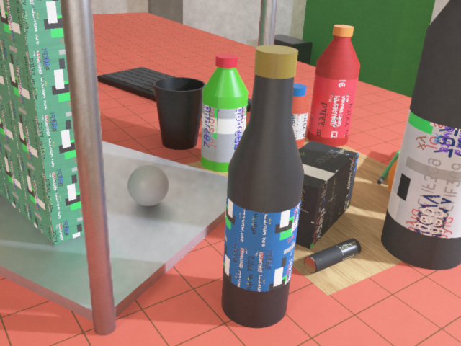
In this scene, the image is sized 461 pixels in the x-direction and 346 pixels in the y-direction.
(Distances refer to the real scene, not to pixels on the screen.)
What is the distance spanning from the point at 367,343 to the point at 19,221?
14.78 inches

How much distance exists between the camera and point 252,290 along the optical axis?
394 mm

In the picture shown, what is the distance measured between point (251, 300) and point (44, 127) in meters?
0.238

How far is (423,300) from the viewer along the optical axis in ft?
1.490

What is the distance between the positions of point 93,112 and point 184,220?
0.806 feet

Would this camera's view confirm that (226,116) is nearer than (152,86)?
Yes

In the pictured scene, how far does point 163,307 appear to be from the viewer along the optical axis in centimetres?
42.9

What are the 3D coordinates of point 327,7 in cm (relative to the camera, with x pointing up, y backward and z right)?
(116.1, -336.2, 68.1)

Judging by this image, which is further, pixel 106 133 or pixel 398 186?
pixel 106 133

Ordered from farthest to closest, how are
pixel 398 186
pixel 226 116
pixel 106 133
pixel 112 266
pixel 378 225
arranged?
pixel 106 133 > pixel 226 116 > pixel 378 225 > pixel 398 186 > pixel 112 266

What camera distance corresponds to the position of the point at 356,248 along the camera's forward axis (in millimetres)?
503

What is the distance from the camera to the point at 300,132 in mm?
766

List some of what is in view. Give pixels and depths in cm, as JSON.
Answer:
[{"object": "cup", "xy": [178, 111], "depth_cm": 71.1}, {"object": "battery", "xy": [332, 255], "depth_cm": 48.6}]

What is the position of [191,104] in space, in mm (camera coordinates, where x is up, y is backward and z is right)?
(102, -711, -58)

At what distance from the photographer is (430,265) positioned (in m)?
0.496

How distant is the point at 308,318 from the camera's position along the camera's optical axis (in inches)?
16.73

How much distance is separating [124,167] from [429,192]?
1.273ft

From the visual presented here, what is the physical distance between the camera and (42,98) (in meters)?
0.421
